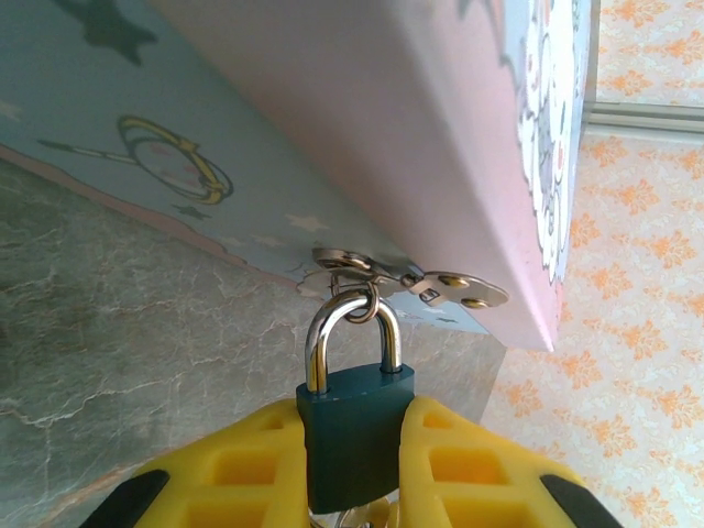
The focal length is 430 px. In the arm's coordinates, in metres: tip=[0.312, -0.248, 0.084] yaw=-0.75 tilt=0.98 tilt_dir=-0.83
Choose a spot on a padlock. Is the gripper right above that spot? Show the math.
Padlock: pixel (350, 397)
Spot straight below the gripper: (154, 318)
Offset right in the image: about -0.005 m (as if seen from straight overhead; perspective puts the point's pixel right of the landing spot)
Offset up in the image: about 0.016 m (as if seen from straight overhead; perspective puts the point's pixel below the landing spot)
Image right, in the arm's axes = (cos(yaw), sin(yaw)) = (cos(-0.75), sin(-0.75)) = (0.732, -0.682)
Image up, in the arm's axes = (-sin(yaw), cos(yaw)) = (0.682, 0.732)
Move = offset right * image right + offset up * image up = -0.005 * (0.732, -0.682) + 0.016 * (0.682, 0.732) = (0.007, 0.015) m
Target = tip + move = (0.312, -0.248) + (0.007, 0.015) = (0.319, -0.233) m
Distance to move = sqrt(0.007^2 + 0.015^2) = 0.017 m
Lined up (within 0.02 m)? 0.017 < 0.02, so yes
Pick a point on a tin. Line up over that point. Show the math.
Tin: pixel (363, 121)
Spot straight below the gripper: (154, 318)
Offset right in the image: about -0.019 m (as if seen from straight overhead; perspective puts the point's pixel right of the landing spot)
Offset up in the image: about 0.069 m
Image right, in the arm's axes = (cos(yaw), sin(yaw)) = (cos(-0.75), sin(-0.75)) = (0.732, -0.682)
Image up, in the arm's axes = (-sin(yaw), cos(yaw)) = (0.682, 0.732)
Move = offset right * image right + offset up * image up = -0.019 * (0.732, -0.682) + 0.069 * (0.682, 0.732) = (0.033, 0.063) m
Target = tip + move = (0.312, -0.248) + (0.033, 0.063) = (0.345, -0.185) m
Distance to move = sqrt(0.033^2 + 0.063^2) = 0.071 m
Lined up before moving (within 0.02 m)? 0.071 >= 0.02, so no
